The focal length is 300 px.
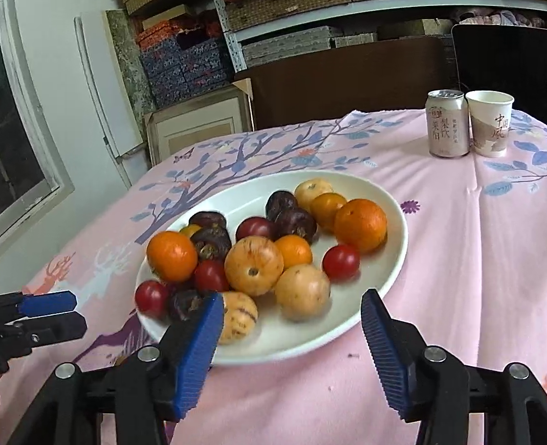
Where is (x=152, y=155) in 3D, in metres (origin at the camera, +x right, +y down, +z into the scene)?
(-0.660, -0.357, 1.520)

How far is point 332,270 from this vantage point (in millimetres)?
230

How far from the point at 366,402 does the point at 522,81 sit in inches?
46.10

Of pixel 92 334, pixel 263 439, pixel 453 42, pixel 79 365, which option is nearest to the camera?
pixel 263 439

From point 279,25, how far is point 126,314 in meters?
1.220

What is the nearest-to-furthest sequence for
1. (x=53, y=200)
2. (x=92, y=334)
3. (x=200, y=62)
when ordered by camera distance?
(x=92, y=334), (x=53, y=200), (x=200, y=62)

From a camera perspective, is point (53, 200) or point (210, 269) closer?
point (210, 269)

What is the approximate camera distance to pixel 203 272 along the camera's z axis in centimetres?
23.0

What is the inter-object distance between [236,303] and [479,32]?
1.140m

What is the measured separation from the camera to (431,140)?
38.3cm

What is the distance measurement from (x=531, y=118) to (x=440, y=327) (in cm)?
50.5

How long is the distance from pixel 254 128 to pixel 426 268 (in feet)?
3.895

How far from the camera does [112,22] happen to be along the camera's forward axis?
1210 millimetres

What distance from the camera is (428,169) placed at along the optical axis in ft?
1.182

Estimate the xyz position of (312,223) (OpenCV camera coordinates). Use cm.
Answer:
(3.6, 0.1, 28.0)

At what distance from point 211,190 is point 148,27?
146.9 centimetres

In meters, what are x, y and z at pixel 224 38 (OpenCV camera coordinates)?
(-0.251, -0.877, 1.243)

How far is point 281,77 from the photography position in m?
1.179

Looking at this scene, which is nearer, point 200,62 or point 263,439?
point 263,439

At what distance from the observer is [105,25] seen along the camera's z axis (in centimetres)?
118.0

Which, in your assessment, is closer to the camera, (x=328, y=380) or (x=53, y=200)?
(x=328, y=380)

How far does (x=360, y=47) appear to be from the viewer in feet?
3.272

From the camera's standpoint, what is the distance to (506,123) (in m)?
0.299
